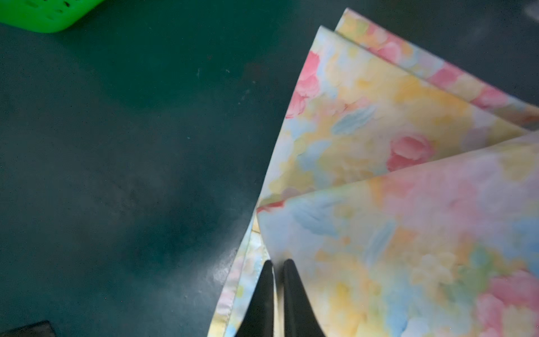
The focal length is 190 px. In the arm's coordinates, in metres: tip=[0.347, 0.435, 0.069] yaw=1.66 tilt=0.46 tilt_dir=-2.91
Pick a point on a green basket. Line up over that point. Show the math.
Green basket: pixel (51, 14)
Going straight down, the gripper lands at: (276, 235)
Offset right in the picture ≈ -0.154 m
Offset up in the picture ≈ 0.146 m
Picture right, in the arm's axes = (cos(yaw), sin(yaw)) = (cos(1.66), sin(1.66)) = (-0.089, 0.996)
Picture up, in the arm's axes = (-sin(yaw), cos(yaw)) = (-0.996, -0.089)
Move = offset right · picture right + offset up · picture up = -0.154 · (-0.089, 0.996) + 0.146 · (-0.996, -0.089) = (-0.132, -0.166) m
Target = tip + move = (0.347, 0.435) + (-0.132, -0.166) = (0.215, 0.269) m
Distance to move = √((-0.132)² + (-0.166)²) = 0.212 m
Lined up before moving (within 0.02 m)? 0.212 ≥ 0.02, so no
